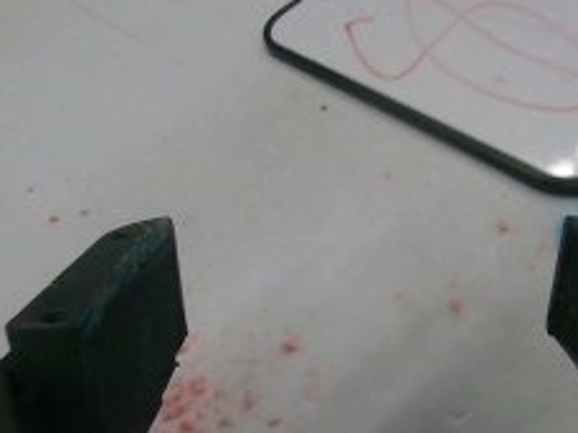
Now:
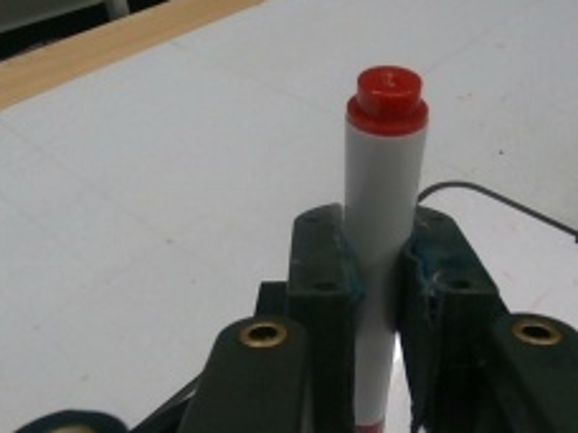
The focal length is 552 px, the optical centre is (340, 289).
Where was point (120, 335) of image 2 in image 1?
out of view
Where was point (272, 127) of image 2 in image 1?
out of view
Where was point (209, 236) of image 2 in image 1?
out of view
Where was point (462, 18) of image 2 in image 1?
out of view
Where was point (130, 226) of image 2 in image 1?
out of view
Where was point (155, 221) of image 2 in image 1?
out of view
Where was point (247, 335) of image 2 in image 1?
on the gripper
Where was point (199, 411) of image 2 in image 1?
on the gripper
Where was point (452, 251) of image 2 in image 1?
on the gripper
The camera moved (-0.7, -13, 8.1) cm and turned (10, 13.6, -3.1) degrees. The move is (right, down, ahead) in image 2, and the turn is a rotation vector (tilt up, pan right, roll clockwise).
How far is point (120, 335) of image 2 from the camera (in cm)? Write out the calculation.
Match in image 1: out of view, so can't triangulate
Estimated depth ≈ 19.4 cm
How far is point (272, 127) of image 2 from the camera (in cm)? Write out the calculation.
Match in image 1: out of view, so can't triangulate
Estimated depth ≈ 28.5 cm
